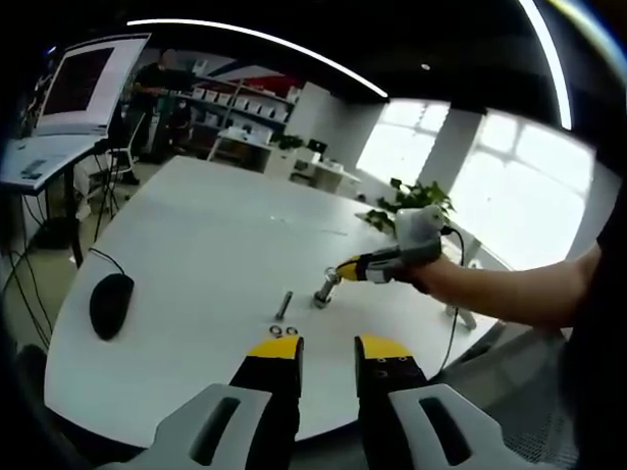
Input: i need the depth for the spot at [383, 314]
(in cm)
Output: 44.2cm
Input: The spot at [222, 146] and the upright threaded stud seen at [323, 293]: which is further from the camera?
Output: The spot at [222, 146]
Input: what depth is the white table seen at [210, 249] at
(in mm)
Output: 416mm
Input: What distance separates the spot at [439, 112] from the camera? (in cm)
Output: 274.5cm
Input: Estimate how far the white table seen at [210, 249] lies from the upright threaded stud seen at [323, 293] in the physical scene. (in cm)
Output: 24.9cm
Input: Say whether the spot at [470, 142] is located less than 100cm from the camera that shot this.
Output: No
